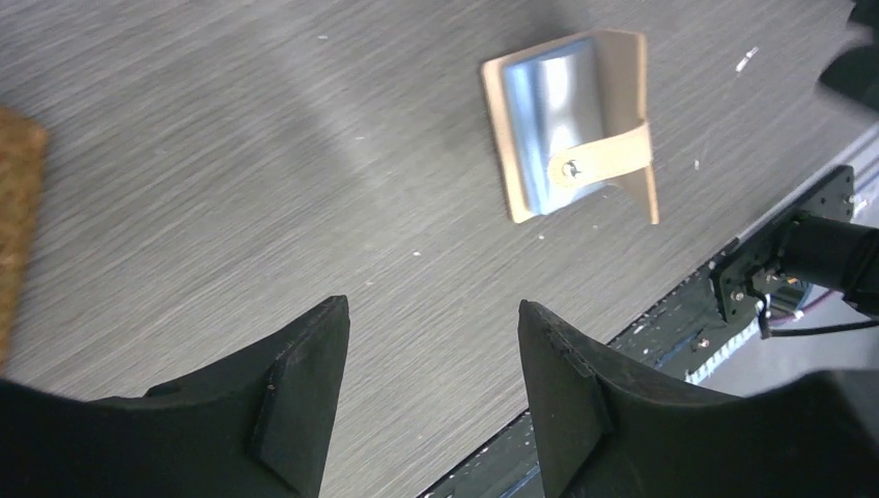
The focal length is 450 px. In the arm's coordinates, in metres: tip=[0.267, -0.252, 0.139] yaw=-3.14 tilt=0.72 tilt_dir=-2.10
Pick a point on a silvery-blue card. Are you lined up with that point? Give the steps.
Silvery-blue card: at (549, 109)
Spot straight below the gripper: (344, 230)
Error right in the picture ≈ 0.127 m
Error up in the picture ≈ 0.069 m
Picture right, in the arm's axes = (cos(yaw), sin(yaw)) = (cos(-3.14), sin(-3.14)) = (-1.000, -0.002)
Picture up, in the arm's axes = (-sin(yaw), cos(yaw)) = (0.002, -1.000)
Move = error right × picture right + error up × picture up = 0.127 × (-1.000, -0.002) + 0.069 × (0.002, -1.000) = (-0.127, -0.069) m
Target = tip + move = (0.267, -0.252) + (-0.127, -0.069) = (0.140, -0.321) m
Length of the move = √((-0.127)² + (-0.069)²) = 0.145 m
Lined up (within 0.02 m)? 0.145 ≥ 0.02, so no
